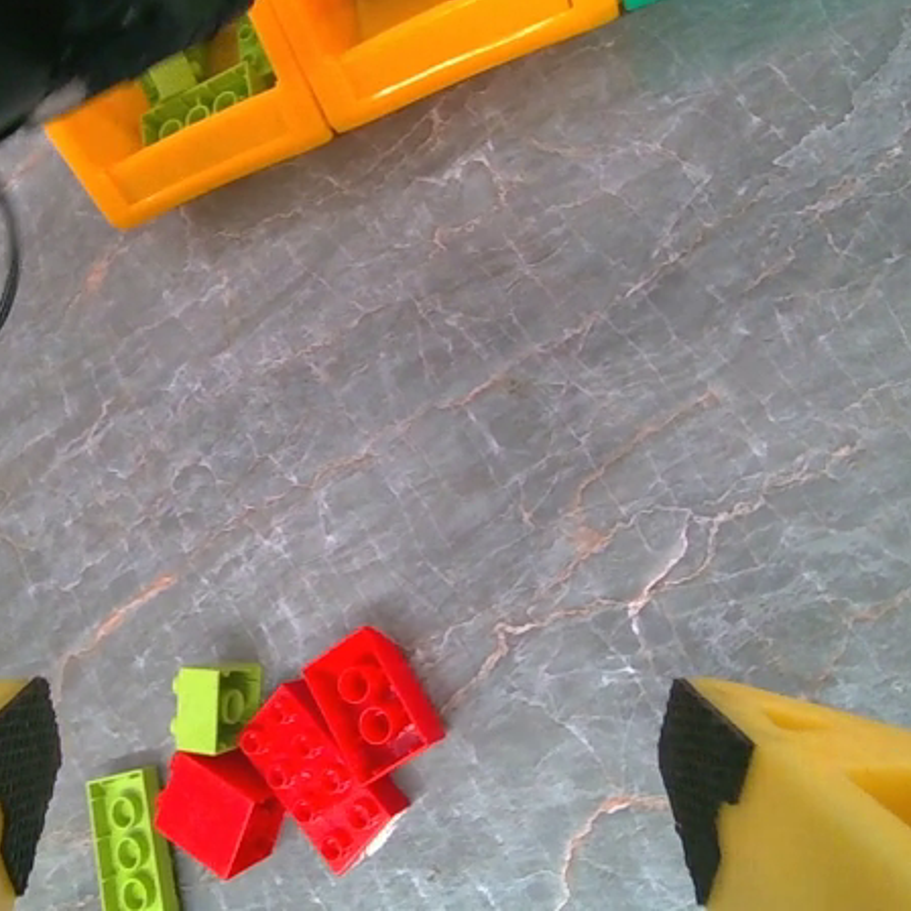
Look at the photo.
A gripper closing on the red block at (x=216, y=810) needs an opening of about 5.2 centimeters.
The camera depth at the orange bin at (x=383, y=47) is 31.2 centimeters.
